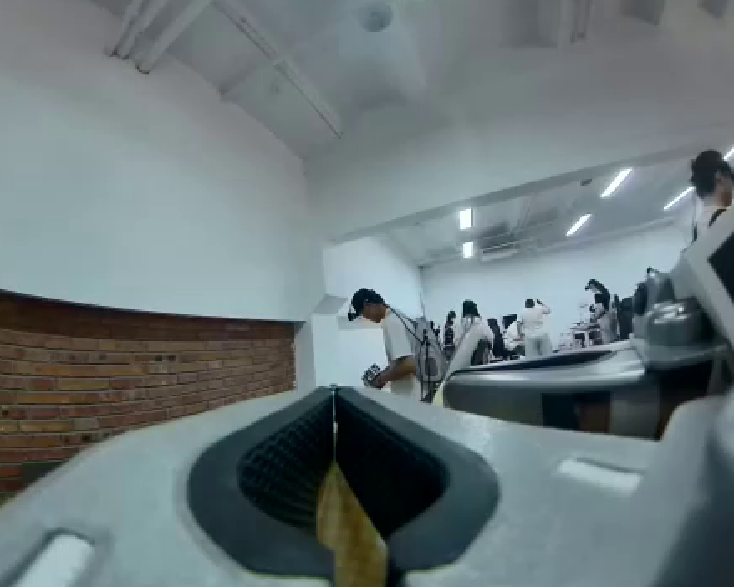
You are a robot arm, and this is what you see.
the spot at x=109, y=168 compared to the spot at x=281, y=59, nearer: the spot at x=109, y=168
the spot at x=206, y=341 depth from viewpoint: 4.4 feet
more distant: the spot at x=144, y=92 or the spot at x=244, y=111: the spot at x=244, y=111
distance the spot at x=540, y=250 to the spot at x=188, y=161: 24.5 feet
